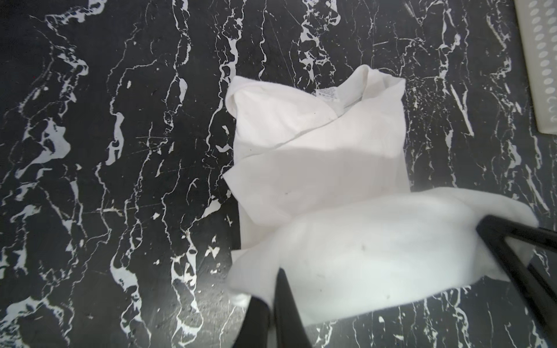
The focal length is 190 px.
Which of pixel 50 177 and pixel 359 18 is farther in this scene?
pixel 359 18

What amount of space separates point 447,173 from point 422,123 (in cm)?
7.4

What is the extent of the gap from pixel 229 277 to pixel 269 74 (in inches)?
8.50

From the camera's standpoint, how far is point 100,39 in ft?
0.68

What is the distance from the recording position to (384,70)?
273mm

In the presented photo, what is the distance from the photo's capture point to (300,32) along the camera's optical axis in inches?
10.03

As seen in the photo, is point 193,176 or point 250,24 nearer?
point 193,176

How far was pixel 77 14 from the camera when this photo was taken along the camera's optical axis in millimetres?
206

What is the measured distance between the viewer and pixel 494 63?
31.9cm

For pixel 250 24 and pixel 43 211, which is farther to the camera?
pixel 250 24

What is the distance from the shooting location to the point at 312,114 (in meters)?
0.21

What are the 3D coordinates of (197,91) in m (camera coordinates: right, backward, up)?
(-0.085, -0.220, 0.083)

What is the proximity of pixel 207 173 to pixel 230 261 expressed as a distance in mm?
90

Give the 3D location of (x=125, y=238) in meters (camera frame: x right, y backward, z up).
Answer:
(-0.143, -0.189, -0.063)

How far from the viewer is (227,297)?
0.20 m

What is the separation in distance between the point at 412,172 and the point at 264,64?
236 mm

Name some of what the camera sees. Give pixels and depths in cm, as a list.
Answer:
- small label (327, 93): 24.4 cm

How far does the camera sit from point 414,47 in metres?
0.29
